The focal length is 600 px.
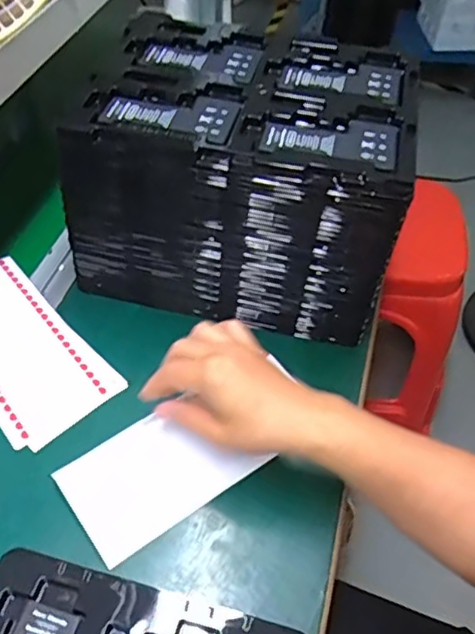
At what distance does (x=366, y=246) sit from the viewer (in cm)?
47.5

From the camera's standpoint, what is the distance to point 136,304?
57.3 cm

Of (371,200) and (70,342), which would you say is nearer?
(371,200)

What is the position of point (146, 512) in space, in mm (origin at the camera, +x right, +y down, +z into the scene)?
(-68, 146, 441)

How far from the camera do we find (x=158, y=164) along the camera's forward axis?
1.513 feet

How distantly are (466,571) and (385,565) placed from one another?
197 millimetres

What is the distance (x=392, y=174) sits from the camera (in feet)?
1.44

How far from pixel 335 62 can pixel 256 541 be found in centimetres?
42.1

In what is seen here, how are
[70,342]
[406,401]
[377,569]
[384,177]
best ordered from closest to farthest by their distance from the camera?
1. [384,177]
2. [70,342]
3. [377,569]
4. [406,401]

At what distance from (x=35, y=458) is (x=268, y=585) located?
7.95 inches

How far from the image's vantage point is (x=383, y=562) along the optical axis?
0.60 m

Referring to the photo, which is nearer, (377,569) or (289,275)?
(289,275)

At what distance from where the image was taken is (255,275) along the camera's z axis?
0.52 meters

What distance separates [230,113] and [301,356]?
22.1cm

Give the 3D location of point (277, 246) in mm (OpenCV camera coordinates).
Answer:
(33, -57, 485)

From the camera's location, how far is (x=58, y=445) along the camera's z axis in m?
0.47

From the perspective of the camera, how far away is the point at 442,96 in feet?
8.03

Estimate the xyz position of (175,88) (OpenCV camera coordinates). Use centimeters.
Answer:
(-5.2, -19.1, 50.4)

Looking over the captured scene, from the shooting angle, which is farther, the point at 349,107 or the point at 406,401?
the point at 406,401

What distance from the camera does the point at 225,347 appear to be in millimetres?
430

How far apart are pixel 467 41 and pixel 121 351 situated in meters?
2.09

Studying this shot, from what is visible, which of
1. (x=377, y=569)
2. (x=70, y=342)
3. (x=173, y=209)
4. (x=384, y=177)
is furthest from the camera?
(x=377, y=569)

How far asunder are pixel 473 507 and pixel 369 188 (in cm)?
23.2
